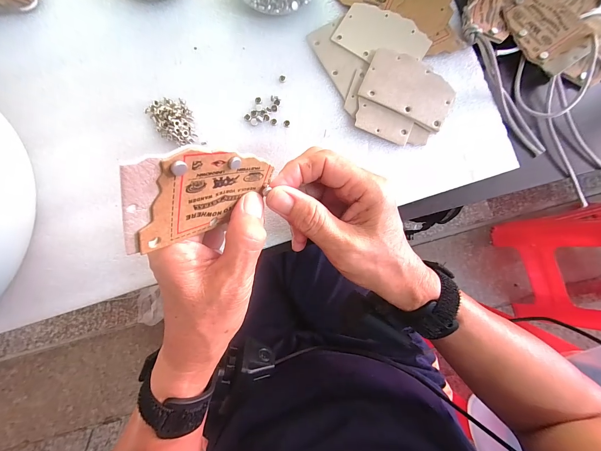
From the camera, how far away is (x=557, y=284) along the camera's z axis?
78.3cm

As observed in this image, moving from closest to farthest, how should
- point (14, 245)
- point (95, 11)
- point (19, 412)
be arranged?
1. point (14, 245)
2. point (95, 11)
3. point (19, 412)

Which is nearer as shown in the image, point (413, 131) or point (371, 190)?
point (371, 190)

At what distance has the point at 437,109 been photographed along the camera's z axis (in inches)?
9.78

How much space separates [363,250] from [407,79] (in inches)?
7.21

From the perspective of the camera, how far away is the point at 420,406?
0.304 metres

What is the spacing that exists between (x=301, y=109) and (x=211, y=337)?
20.9cm

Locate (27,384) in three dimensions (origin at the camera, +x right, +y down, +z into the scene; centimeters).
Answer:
(-97.7, 56.8, 95.2)

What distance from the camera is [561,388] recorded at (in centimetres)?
21.1

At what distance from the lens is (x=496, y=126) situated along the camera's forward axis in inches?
10.07

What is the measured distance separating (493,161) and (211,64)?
29.0 cm

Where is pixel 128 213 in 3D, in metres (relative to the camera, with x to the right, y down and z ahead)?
(-0.077, -0.006, 0.118)

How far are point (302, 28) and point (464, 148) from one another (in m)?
0.197

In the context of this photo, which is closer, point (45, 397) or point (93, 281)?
point (93, 281)

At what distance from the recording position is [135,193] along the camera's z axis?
0.115 meters

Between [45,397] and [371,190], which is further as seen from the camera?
[45,397]

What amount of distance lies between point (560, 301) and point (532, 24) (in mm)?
861

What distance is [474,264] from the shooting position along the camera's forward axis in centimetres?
99.7

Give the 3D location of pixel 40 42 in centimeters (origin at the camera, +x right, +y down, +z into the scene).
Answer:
(-25.7, -18.1, 26.3)

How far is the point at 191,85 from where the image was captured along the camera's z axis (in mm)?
259

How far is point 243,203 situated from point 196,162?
44mm

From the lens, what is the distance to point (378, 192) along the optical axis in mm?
168

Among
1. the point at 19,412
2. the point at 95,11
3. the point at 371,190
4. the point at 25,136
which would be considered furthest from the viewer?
the point at 19,412
